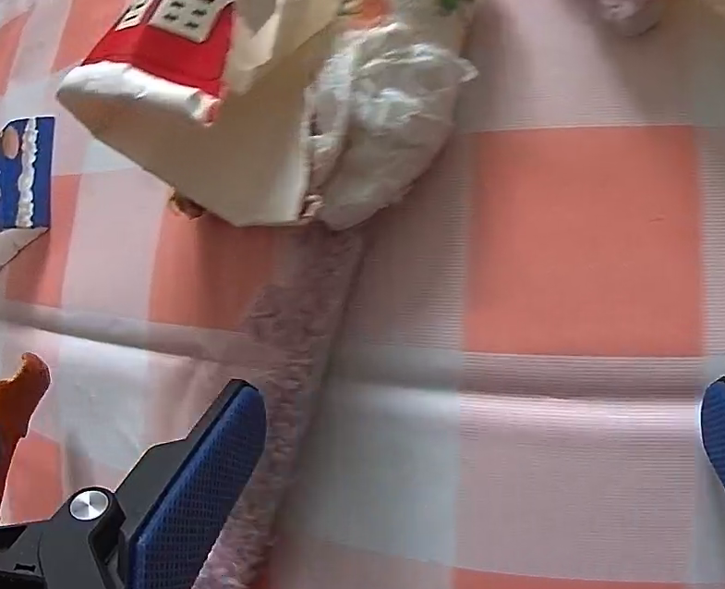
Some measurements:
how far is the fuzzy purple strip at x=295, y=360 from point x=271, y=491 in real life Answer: 0.038 m.
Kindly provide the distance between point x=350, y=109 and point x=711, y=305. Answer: 0.093 m.
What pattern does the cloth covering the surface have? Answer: A checked pattern
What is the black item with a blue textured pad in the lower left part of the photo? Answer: A gripper finger
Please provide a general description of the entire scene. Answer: A surface covered with a checked cloth is viewed from close above, with parts of a gripper visible at the lower left and right edges. A cream and red item and crumpled white material lie near the top, beside a long fuzzy strip of a muted purple colour. Part of a blue item and part of an orange object are visible along the left edge.
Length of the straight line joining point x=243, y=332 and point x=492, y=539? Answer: 0.089 m.
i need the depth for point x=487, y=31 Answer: 0.139 m.
